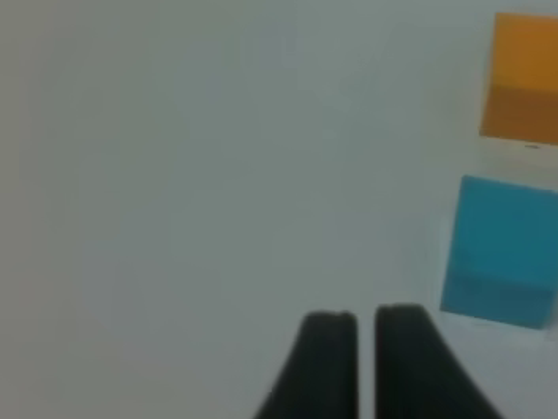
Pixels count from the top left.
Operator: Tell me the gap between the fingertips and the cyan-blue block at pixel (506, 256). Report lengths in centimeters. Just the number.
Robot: 24
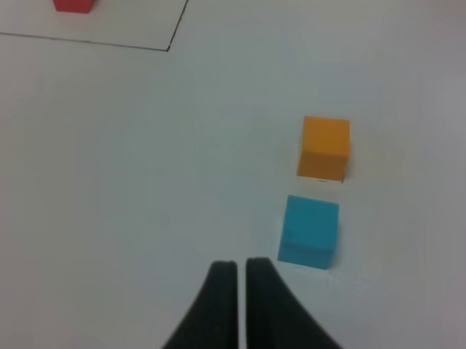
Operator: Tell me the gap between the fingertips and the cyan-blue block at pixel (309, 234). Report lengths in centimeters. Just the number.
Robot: 24
